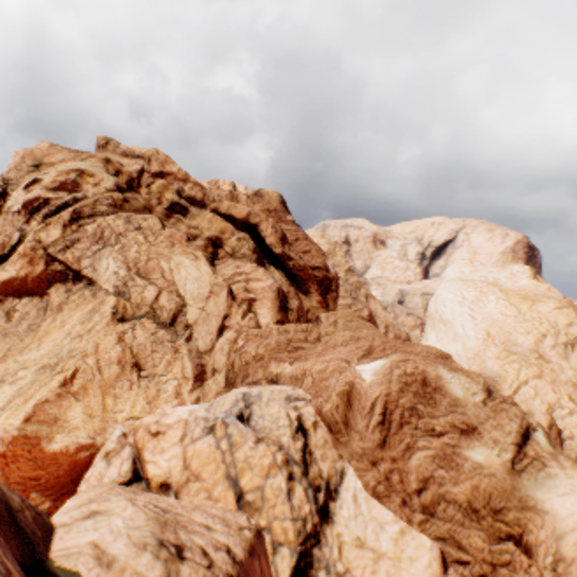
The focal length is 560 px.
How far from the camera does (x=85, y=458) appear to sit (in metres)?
31.9

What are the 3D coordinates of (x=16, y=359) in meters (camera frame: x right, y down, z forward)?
(-17.12, 4.45, 34.31)

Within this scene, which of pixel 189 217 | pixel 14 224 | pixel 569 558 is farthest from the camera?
pixel 189 217

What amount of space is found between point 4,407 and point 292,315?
21.8 metres

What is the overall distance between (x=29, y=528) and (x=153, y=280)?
31763 mm

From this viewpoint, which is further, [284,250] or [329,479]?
[284,250]

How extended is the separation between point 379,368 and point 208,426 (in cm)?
938

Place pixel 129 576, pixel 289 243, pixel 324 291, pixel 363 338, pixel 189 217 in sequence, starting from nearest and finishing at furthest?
pixel 129 576
pixel 363 338
pixel 189 217
pixel 289 243
pixel 324 291

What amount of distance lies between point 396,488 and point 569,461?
27.6 ft

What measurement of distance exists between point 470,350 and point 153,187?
27035mm

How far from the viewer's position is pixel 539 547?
27.1 m

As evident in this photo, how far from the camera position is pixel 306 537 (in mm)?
26455

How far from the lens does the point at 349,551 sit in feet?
88.7

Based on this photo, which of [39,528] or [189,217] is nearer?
[39,528]

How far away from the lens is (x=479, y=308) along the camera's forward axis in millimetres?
39925

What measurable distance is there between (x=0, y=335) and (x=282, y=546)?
890 inches

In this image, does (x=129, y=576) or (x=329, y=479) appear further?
(x=329, y=479)

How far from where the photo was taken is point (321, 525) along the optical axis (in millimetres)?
27348

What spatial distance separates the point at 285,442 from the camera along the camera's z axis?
93.5ft

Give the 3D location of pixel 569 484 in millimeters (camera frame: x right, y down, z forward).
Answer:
(12922, 9057, 28093)

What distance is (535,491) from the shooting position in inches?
1115

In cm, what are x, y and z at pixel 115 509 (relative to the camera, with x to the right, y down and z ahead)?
(-271, 340, 874)

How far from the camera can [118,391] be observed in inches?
1327
